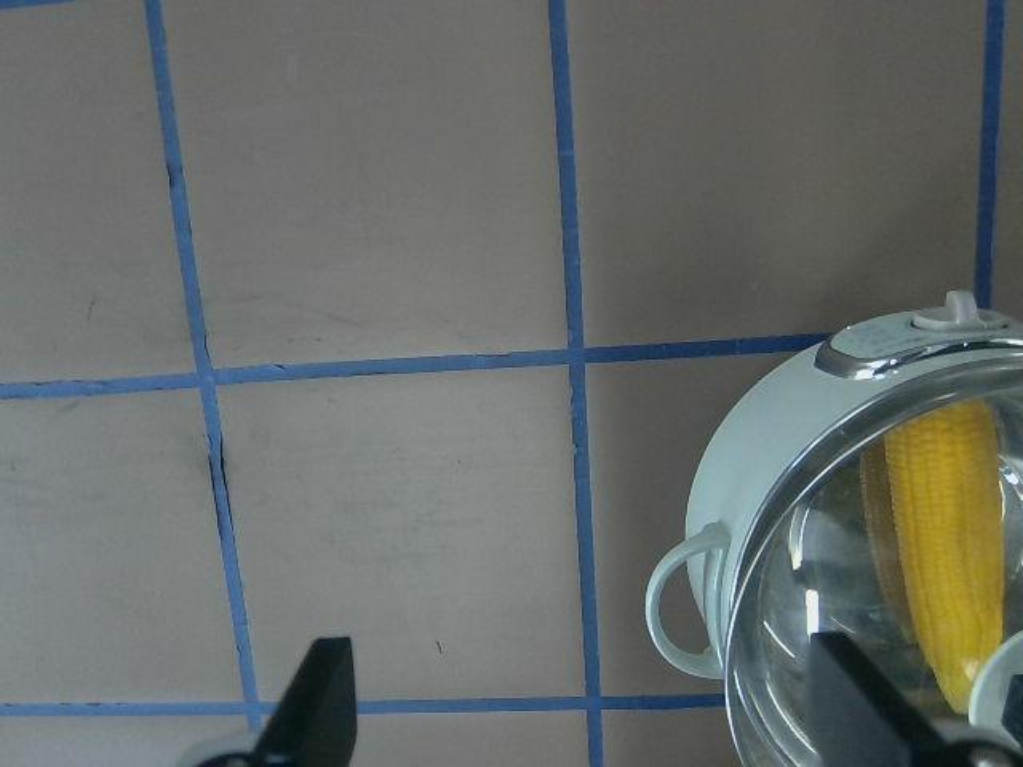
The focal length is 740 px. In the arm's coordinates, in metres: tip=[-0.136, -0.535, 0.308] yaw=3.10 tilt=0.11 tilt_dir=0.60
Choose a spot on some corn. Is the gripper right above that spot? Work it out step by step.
Corn: pixel (943, 454)
Where the gripper would land: (577, 393)
Gap right in the image ≈ 0.180 m
Gap up in the image ≈ -0.014 m
Image right, in the arm's axes = (cos(yaw), sin(yaw)) = (cos(3.10), sin(3.10)) = (-0.999, 0.042)
Image up, in the arm's axes = (-sin(yaw), cos(yaw)) = (-0.042, -0.999)
Move = gap right * image right + gap up * image up = 0.180 * (-0.999, 0.042) + (-0.014) * (-0.042, -0.999) = (-0.179, 0.022) m
New position = tip + move = (-0.136, -0.535) + (-0.179, 0.022) = (-0.315, -0.513) m
Length of the move = sqrt((-0.179)^2 + 0.022^2) = 0.180 m
Lined up (within 0.02 m)? 0.180 >= 0.02, so no
